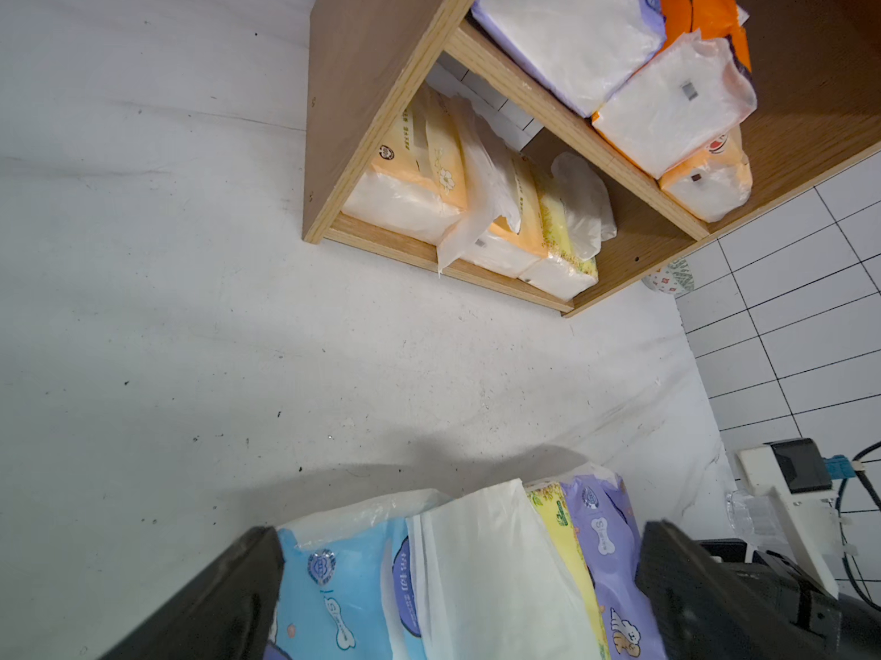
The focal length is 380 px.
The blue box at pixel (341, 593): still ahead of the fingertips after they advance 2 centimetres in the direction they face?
yes
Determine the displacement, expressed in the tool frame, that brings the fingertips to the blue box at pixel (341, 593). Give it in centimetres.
left 4.8 centimetres / down 9.6 centimetres / forward 4.2 centimetres
